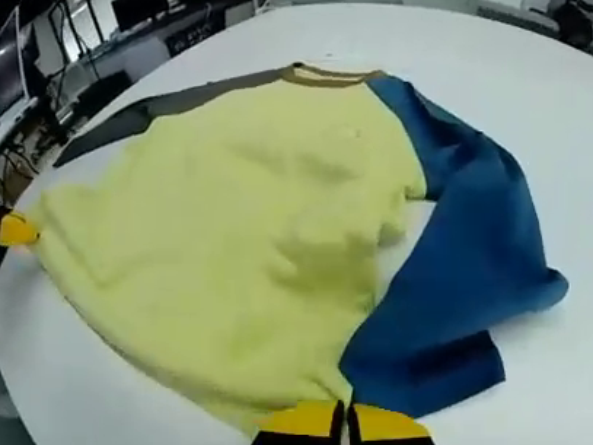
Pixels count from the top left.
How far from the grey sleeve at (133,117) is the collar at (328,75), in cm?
About 31 centimeters.
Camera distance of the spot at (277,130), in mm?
About 291 millimeters.
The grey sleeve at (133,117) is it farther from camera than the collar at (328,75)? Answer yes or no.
Yes.
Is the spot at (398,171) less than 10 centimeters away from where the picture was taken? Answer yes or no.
No.
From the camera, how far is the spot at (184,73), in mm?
About 537 millimeters.
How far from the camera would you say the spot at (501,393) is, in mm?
About 111 millimeters.
